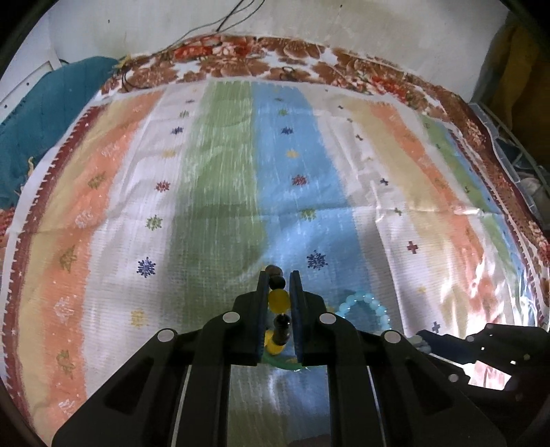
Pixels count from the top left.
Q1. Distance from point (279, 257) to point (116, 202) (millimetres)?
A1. 221

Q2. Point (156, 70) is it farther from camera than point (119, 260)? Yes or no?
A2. yes

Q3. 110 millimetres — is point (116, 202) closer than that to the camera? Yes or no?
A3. no

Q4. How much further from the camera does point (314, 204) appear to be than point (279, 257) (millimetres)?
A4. 38

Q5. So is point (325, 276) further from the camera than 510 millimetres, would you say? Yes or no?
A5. no

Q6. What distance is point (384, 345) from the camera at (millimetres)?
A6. 65

